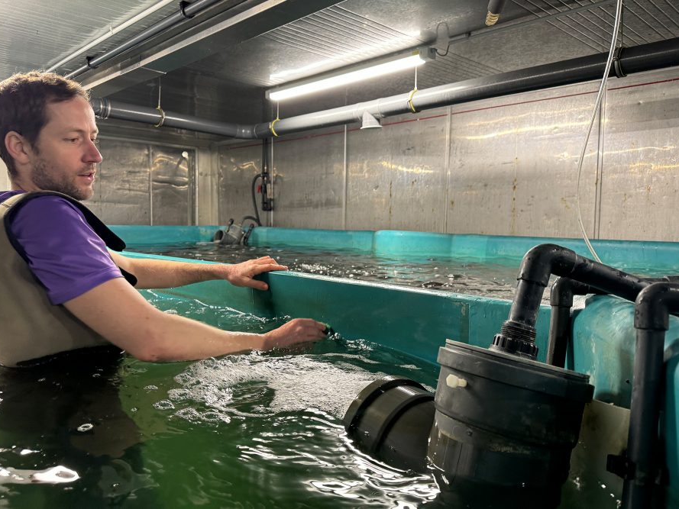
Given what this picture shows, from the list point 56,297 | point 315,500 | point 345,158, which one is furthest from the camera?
point 345,158

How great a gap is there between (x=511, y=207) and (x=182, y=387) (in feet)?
23.2

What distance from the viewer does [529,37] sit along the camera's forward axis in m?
5.85

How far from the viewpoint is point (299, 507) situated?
3.05 ft

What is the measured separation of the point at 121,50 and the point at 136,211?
7.16 metres

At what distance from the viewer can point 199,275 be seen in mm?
2315

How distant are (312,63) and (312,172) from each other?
3.58m

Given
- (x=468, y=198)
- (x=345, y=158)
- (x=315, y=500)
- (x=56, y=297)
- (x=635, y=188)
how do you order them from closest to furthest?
(x=315, y=500), (x=56, y=297), (x=635, y=188), (x=468, y=198), (x=345, y=158)

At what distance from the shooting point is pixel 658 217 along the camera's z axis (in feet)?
20.9

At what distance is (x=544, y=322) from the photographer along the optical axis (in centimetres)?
162

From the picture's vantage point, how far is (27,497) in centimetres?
90

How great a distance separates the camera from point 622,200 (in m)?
6.60

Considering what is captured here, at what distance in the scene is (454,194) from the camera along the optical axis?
8.29 meters

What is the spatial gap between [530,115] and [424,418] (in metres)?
7.28

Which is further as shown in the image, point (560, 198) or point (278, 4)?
point (560, 198)

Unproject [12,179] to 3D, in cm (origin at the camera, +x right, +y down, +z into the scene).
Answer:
(-107, -25, 151)

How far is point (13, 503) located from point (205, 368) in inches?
30.7

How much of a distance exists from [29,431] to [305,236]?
26.4ft

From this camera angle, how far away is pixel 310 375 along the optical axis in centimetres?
165

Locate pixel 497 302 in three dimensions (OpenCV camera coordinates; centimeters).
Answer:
(57, 17, 172)

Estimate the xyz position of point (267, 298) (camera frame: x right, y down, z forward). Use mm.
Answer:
(-394, 242, 2561)

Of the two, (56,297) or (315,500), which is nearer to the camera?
(315,500)

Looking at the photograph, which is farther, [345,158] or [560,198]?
[345,158]
